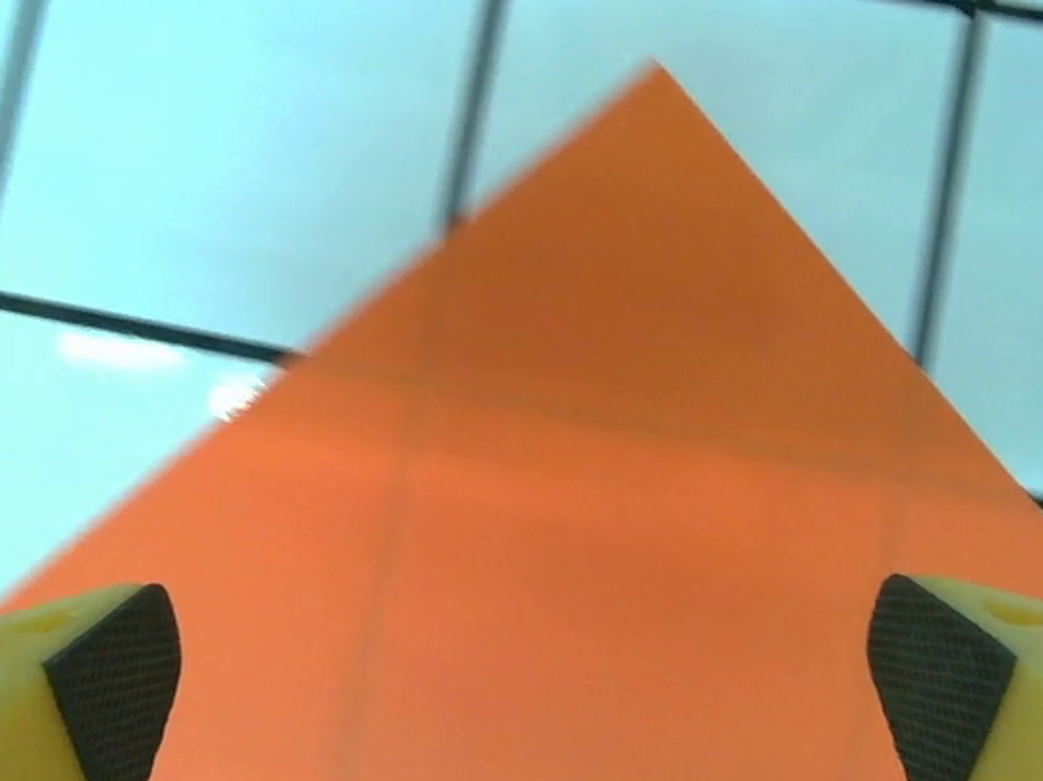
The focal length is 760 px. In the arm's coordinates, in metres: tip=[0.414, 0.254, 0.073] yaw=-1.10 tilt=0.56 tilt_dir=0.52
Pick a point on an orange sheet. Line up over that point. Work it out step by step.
Orange sheet: at (560, 533)
Where the gripper would land: (529, 540)
Error right in the picture ≈ 0.006 m
Error up in the picture ≈ 0.001 m
Picture right, in the arm's axes = (cos(yaw), sin(yaw)) = (cos(-1.10), sin(-1.10)) = (0.454, -0.891)
Picture up, in the arm's axes = (-sin(yaw), cos(yaw)) = (0.891, 0.454)
Move = error right × picture right + error up × picture up = 0.006 × (0.454, -0.891) + 0.001 × (0.891, 0.454) = (0.004, -0.005) m
New position = tip + move = (0.414, 0.254) + (0.004, -0.005) = (0.418, 0.249) m
Distance to move = √(0.004² + (-0.005)²) = 0.006 m
Lined up before moving (within 0.02 m)? 0.006 < 0.02, so yes
